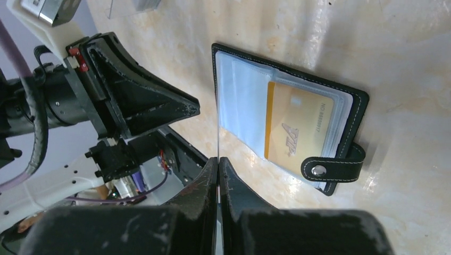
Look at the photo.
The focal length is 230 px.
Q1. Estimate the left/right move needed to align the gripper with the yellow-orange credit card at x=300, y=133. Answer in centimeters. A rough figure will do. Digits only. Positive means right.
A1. 7

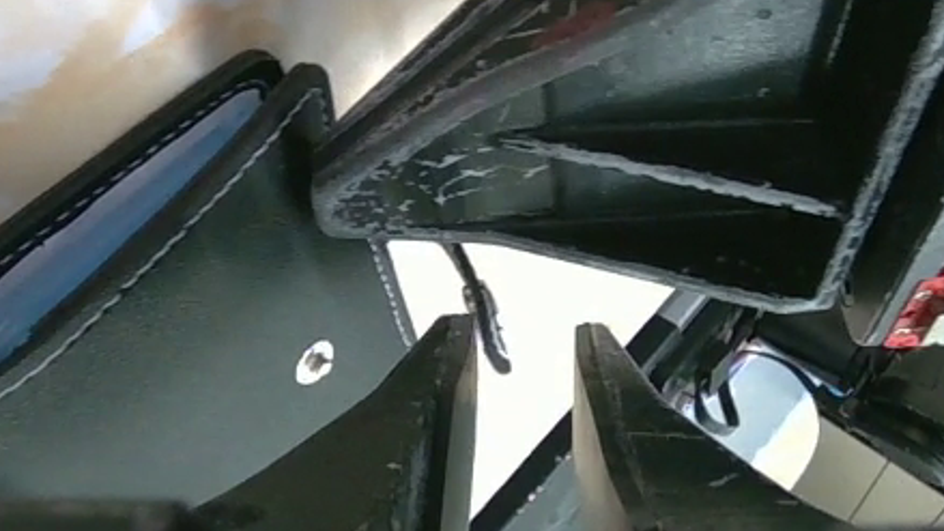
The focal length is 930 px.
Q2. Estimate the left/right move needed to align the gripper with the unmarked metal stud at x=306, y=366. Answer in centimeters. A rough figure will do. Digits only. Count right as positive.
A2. -4

